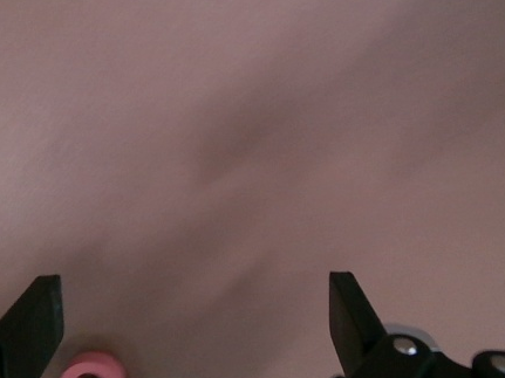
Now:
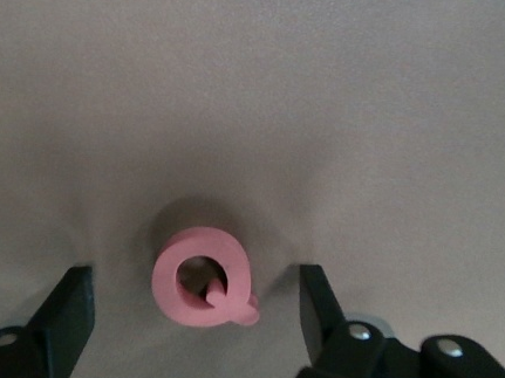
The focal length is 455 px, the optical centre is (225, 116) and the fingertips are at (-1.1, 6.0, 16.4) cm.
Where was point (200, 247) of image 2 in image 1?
[93, 368]
